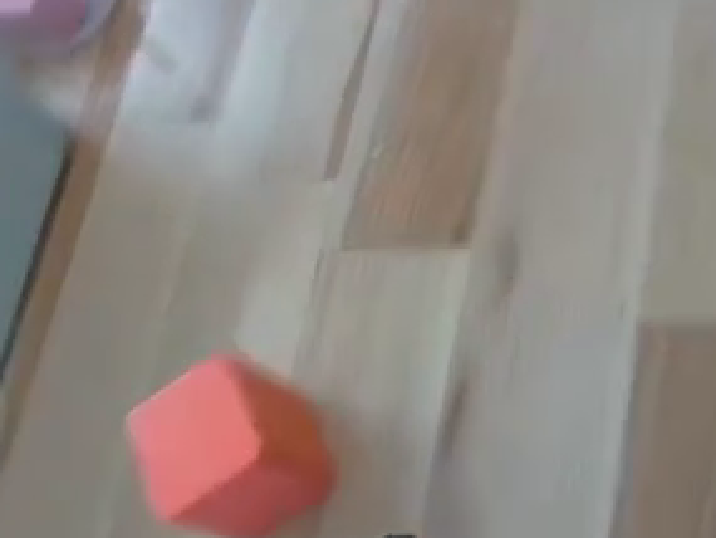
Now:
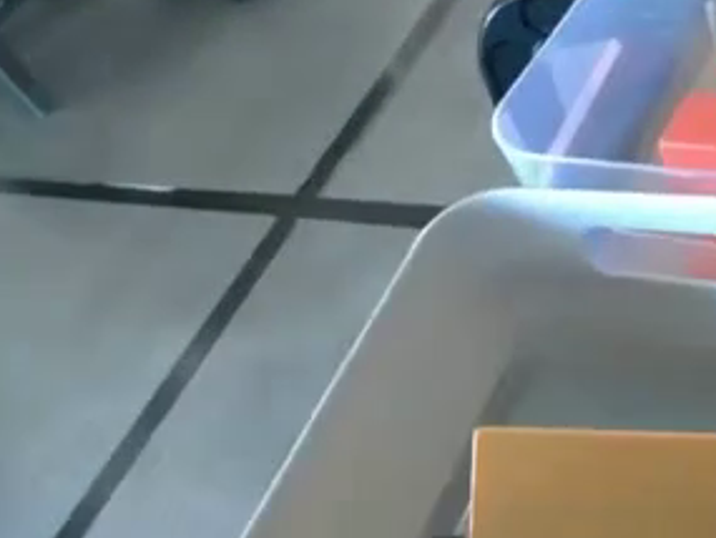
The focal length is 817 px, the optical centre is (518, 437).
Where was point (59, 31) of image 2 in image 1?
out of view
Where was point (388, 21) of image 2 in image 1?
out of view
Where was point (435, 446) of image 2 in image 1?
out of view
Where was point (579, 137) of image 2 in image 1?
out of view
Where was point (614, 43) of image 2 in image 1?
out of view
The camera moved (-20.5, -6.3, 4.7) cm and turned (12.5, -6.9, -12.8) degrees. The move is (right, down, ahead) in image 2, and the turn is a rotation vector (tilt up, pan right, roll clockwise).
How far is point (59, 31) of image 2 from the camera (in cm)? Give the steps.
Same point in image 1: out of view, so can't triangulate
Depth ≈ 335.2 cm
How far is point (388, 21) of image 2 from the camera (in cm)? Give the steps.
Same point in image 1: out of view, so can't triangulate
Depth ≈ 251.5 cm
